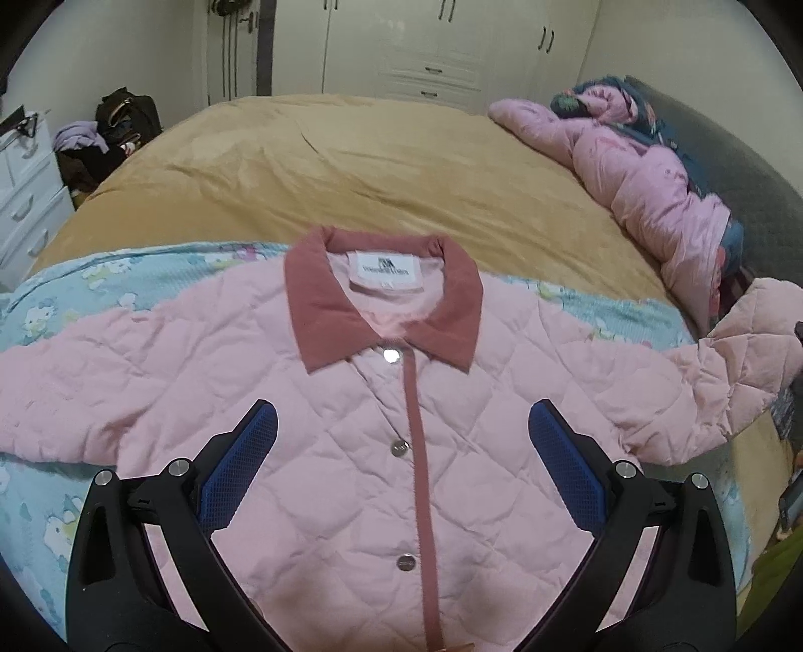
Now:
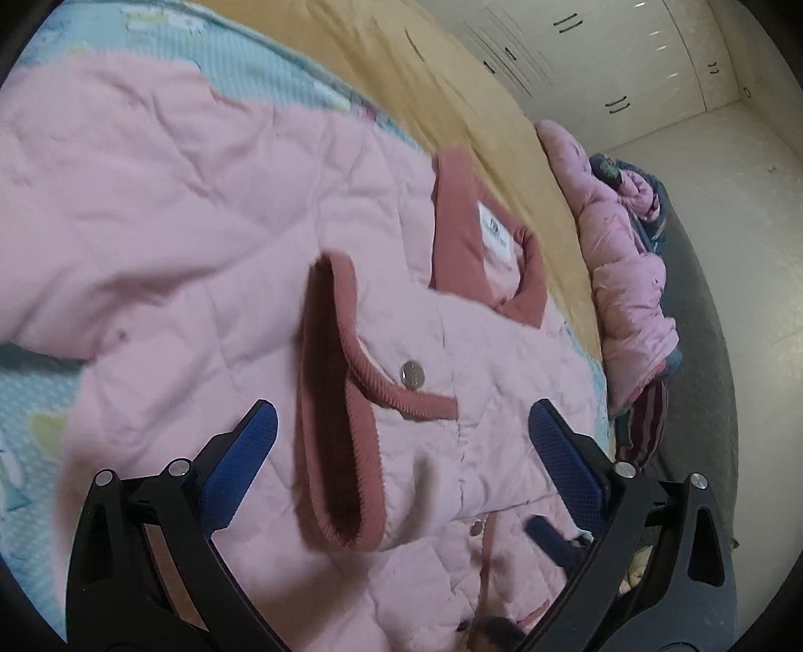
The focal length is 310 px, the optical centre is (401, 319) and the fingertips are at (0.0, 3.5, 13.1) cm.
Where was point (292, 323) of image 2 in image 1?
[192, 422]
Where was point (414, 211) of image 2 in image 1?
[265, 313]
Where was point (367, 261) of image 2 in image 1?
[233, 369]
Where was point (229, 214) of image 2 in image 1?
[151, 379]
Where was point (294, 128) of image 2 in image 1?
[178, 309]
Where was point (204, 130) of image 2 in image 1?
[130, 343]
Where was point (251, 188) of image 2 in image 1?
[157, 361]
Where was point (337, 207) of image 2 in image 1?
[207, 344]
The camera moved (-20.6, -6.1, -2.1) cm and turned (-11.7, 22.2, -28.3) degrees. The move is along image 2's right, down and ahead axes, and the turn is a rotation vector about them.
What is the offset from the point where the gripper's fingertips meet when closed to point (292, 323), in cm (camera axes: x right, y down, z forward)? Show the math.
In image 1: (192, 422)
Lens distortion: too large to triangulate
Estimated depth ≈ 14.7 cm
Right of the camera ≈ -5.4 cm
Down from the camera ≈ 0.2 cm
Offset = (right, down, depth) - fingertips = (-5.4, 0.2, 14.7) - (0.0, 3.5, 13.1) = (-5.4, -3.3, 1.6) cm
Between the fingers? no
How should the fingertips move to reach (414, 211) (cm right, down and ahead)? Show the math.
In image 1: (265, 313)
Lens distortion: small
Corrected for the turn = (265, 313) rotated by (11.7, -22.2, 28.3) degrees = (121, 113)
Shift in x = 121 - 414 = -293 px
Pixels from centre = 121 - 401 = -280 px
Depth = (focal length * move right - pixels from centre * move ahead) / shift = (310 * (-20.6) - (-280) * (-2.1)) / (-293) = (-6386 - 588) / (-293) = -6974 / (-293) = 23.8 cm
Right of the camera ≈ 1.0 cm
Down from the camera ≈ -8.7 cm
Offset = (right, down, depth) - fingertips = (1.0, -8.7, 23.8) - (0.0, 3.5, 13.1) = (1.0, -12.2, 10.7) cm
Between the fingers? no
